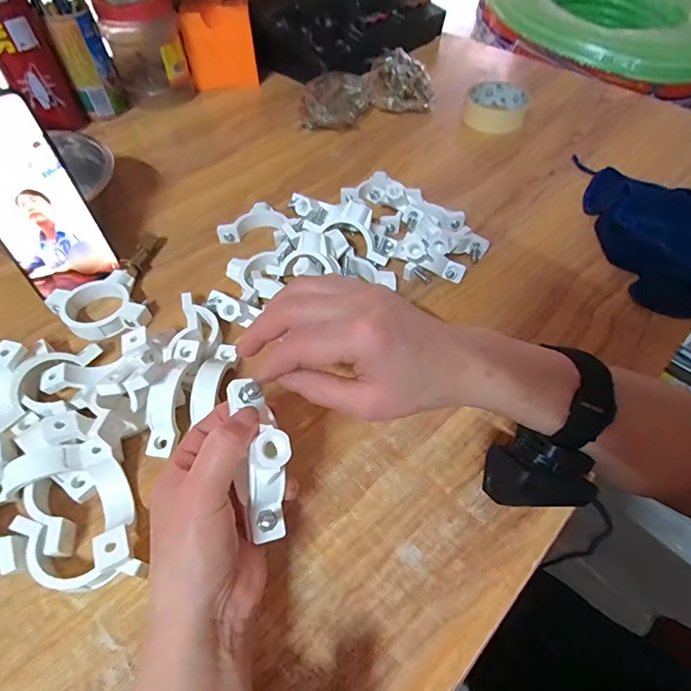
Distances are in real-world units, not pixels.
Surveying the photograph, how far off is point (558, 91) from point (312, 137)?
15.43 inches

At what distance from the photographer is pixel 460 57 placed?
756 millimetres

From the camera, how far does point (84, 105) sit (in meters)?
0.58

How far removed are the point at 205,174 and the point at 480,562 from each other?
49.7cm

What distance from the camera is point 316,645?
0.24 meters

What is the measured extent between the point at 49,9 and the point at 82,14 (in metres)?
0.03

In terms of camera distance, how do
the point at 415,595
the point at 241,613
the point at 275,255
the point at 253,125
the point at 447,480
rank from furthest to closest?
the point at 253,125 → the point at 275,255 → the point at 447,480 → the point at 415,595 → the point at 241,613

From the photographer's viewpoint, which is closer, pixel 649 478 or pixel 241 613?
pixel 241 613

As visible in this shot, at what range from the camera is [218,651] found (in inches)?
7.44

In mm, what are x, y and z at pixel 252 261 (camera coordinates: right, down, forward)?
(-88, -80, 403)

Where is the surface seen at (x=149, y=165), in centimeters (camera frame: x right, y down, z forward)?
(-24.5, -22.4, 53.3)

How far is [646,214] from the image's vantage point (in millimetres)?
426

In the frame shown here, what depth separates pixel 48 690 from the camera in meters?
0.23

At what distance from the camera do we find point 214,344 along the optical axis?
1.163ft

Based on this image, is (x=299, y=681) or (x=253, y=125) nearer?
(x=299, y=681)

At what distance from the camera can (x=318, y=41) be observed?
641 mm

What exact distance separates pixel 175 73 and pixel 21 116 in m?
0.33

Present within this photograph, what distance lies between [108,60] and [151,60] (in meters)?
0.07

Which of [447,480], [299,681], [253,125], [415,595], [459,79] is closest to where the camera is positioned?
[299,681]

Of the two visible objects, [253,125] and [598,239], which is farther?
[253,125]

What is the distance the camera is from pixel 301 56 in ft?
2.23

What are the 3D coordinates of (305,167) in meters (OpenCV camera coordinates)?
(-0.050, -0.222, 0.533)

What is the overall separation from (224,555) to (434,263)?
30.1 cm
